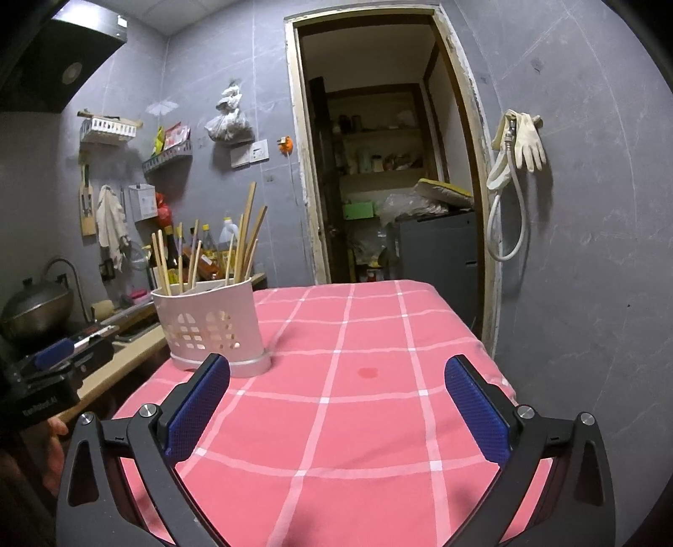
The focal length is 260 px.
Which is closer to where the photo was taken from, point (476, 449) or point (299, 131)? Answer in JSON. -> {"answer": "point (476, 449)"}
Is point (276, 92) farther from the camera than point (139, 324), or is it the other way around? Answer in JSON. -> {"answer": "point (276, 92)"}
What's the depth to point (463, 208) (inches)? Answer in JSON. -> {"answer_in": 51}
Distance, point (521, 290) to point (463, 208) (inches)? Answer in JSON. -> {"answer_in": 25}
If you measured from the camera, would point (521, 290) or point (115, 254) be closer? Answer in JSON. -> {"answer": "point (115, 254)"}
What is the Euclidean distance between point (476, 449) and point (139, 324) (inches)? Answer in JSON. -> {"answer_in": 29}
